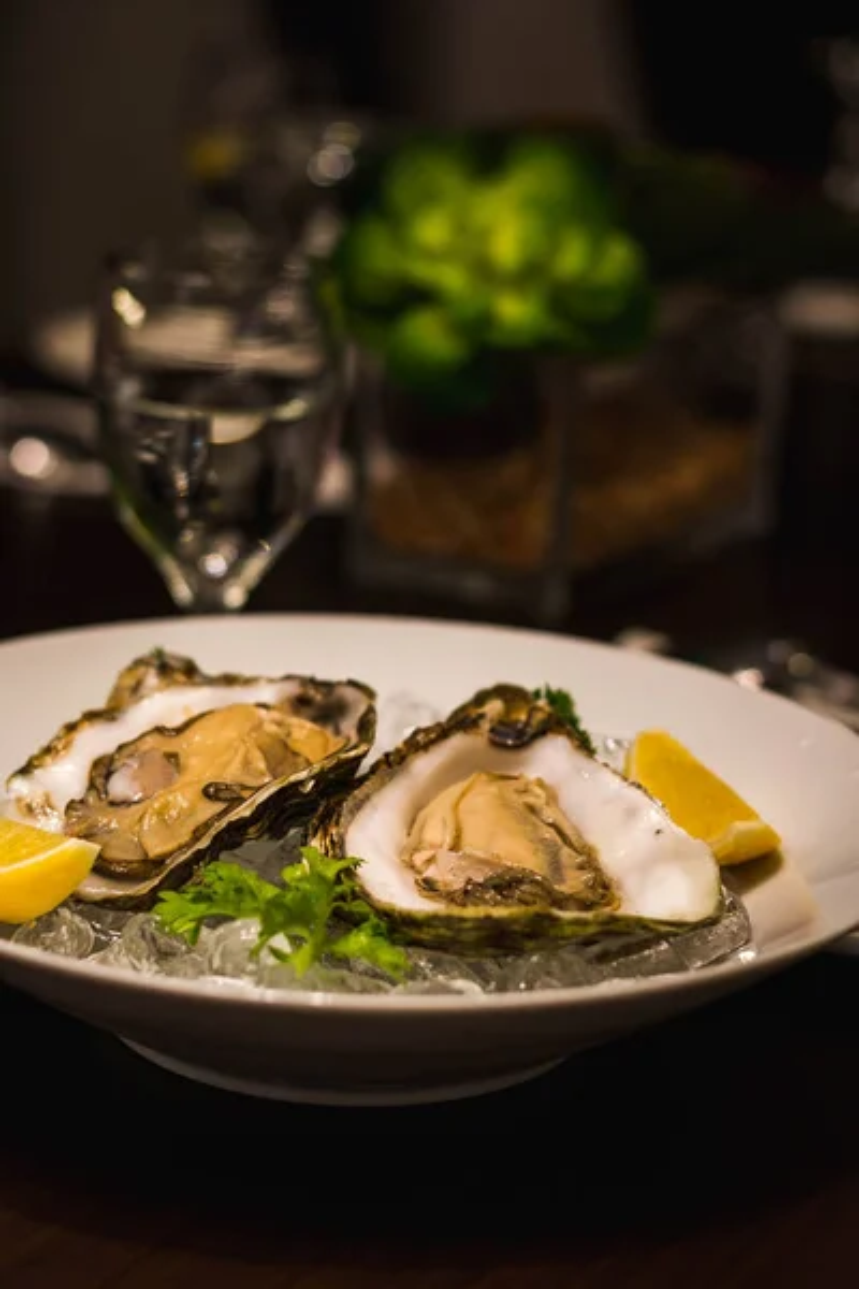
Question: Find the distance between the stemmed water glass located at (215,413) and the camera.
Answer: Approx. 94.1 centimeters

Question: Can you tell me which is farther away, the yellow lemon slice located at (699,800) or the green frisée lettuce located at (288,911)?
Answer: The yellow lemon slice

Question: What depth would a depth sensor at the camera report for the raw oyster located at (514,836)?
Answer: Approx. 73.2 centimeters

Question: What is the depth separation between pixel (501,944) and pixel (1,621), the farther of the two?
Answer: Approx. 43.8 centimeters

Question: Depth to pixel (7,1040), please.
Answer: Approx. 71.4 centimeters

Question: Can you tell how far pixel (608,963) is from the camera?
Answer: Approx. 68.3 centimeters

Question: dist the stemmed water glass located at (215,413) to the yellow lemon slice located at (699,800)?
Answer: Approx. 25.6 centimeters

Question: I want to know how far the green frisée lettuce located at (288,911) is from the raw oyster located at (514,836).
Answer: Approx. 9.3 centimeters

